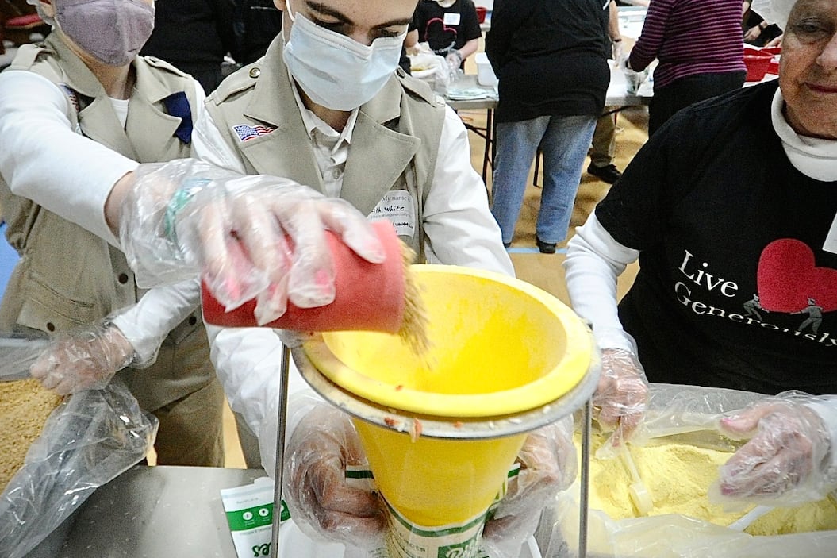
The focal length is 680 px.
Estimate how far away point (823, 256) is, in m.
0.791
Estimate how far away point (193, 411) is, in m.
1.034
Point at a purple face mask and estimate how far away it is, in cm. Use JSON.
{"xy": [105, 25], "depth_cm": 91.5}
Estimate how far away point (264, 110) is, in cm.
78.5
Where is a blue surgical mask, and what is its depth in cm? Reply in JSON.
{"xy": [338, 64], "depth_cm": 75.0}
